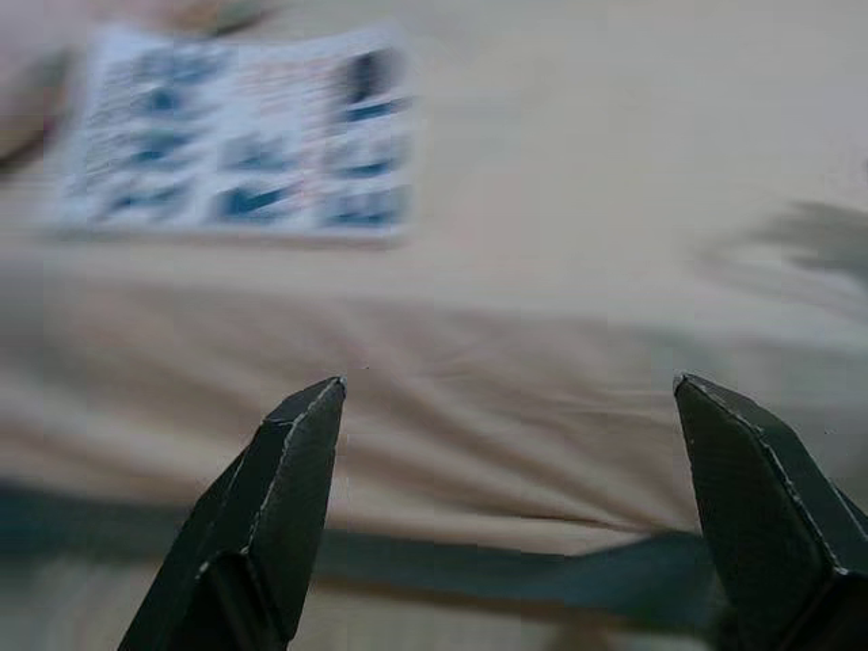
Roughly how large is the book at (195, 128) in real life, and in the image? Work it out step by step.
Real size ≈ 22.0 cm
Edges: (64, 125), (413, 133)
Size in the image = √((413 − 64)² + (133 − 125)²) = 349 px
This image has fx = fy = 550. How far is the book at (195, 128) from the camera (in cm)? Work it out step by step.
Distance from the camera = focal length × real size / size in the image = 550 × 22.0 / 349 = 34.7 cm
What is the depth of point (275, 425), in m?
0.086
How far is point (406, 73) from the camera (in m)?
0.328
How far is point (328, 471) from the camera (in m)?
0.103
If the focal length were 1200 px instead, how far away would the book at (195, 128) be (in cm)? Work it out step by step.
Distance from the camera = focal length × real size / size in the image = 1200 × 22.0 / 349 = 75.6 cm
